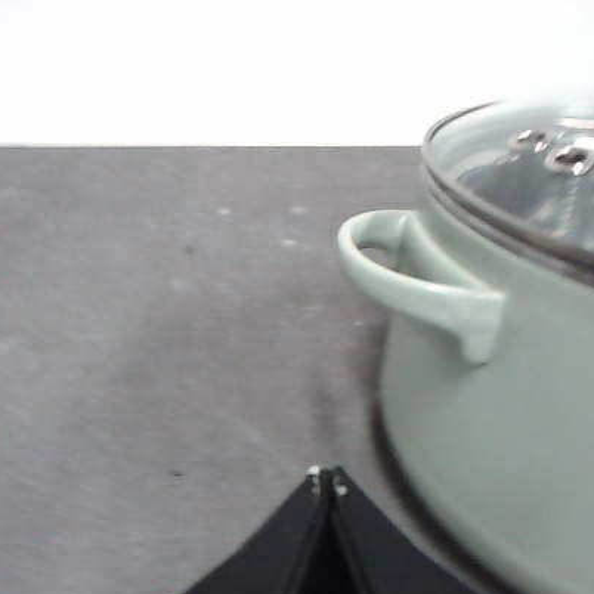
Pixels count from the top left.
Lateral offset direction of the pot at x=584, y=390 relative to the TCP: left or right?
Right!
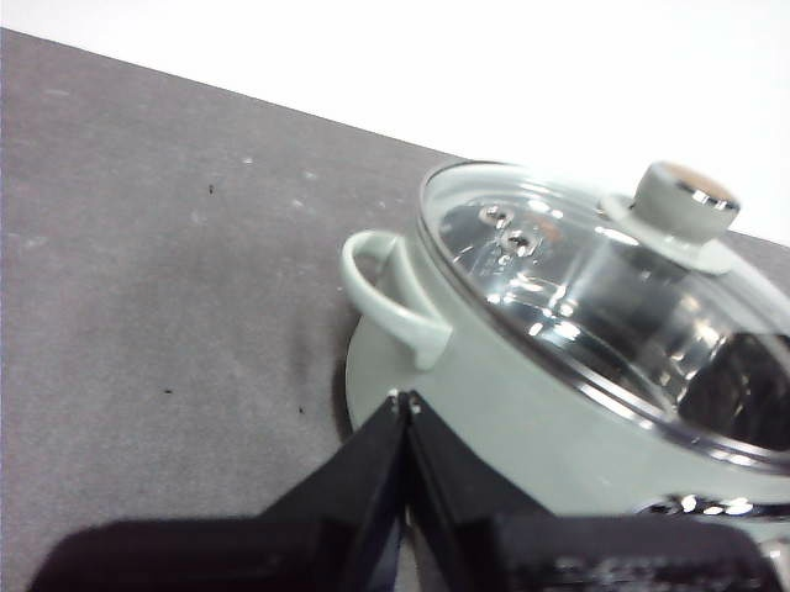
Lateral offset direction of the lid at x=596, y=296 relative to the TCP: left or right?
Right!
